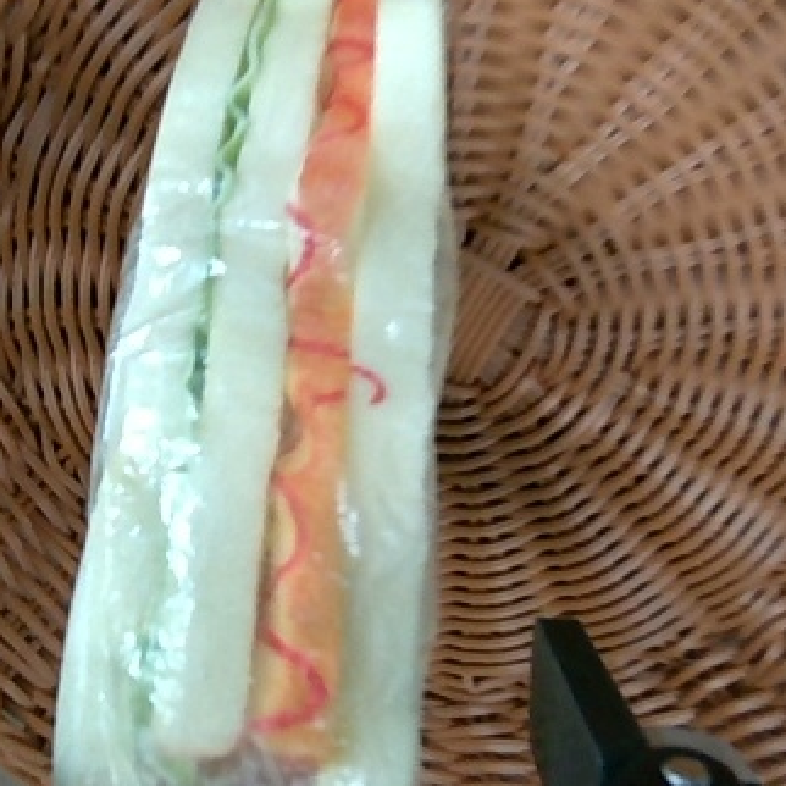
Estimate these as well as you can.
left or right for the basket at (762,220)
right

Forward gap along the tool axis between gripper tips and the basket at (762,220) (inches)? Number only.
1.9

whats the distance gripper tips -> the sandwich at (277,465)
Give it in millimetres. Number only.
45

